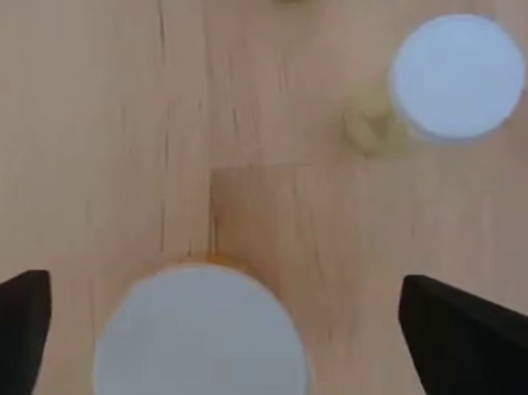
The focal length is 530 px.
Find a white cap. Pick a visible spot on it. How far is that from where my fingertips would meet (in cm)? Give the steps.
Where the fingertips would meet: at (237, 304), depth ≈ 11.0 cm
White cap: at (456, 79), depth ≈ 11.2 cm
Ahead = object depth - fingertip depth = 11.2 - 11.0 = 0.2 cm
Right of the fingertips ≈ 4.7 cm
Down from the fingertips ≈ -4.7 cm
Total distance = √(ahead² + right² + down²) = √(0.2² + 4.7² + (-4.7)²) = 6.6 cm
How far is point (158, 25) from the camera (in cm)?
17.8
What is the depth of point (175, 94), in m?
0.178
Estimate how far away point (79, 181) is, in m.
0.180
